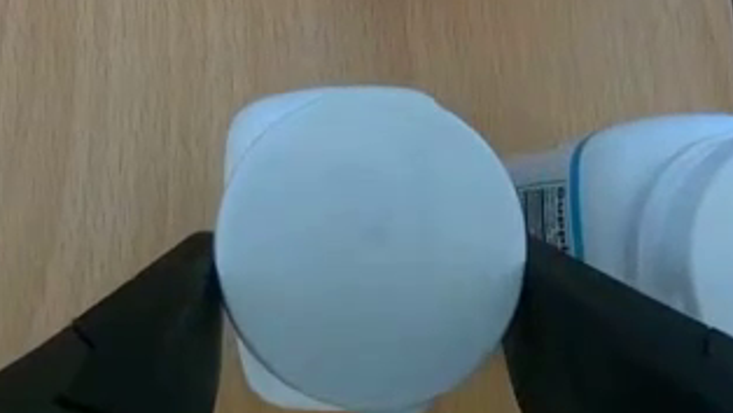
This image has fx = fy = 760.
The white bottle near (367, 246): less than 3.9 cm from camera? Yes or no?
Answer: no
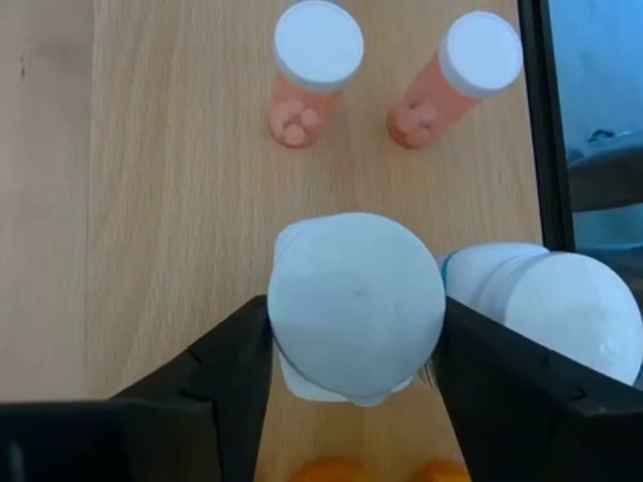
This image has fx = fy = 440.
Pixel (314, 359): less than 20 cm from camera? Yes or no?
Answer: yes
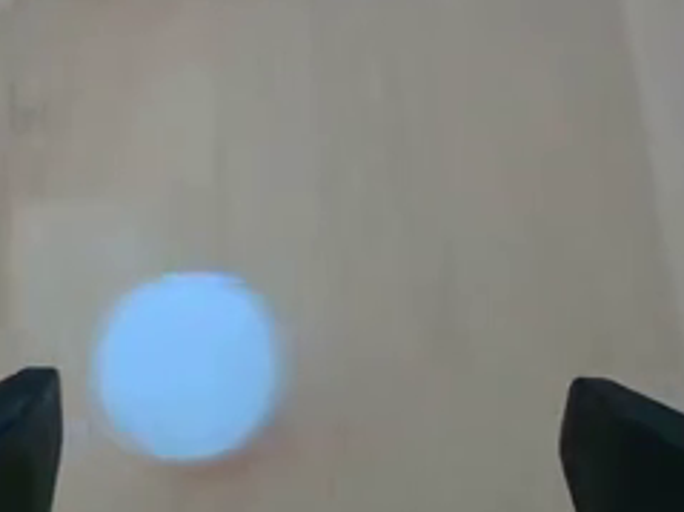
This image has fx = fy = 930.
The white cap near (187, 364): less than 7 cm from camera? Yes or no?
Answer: no
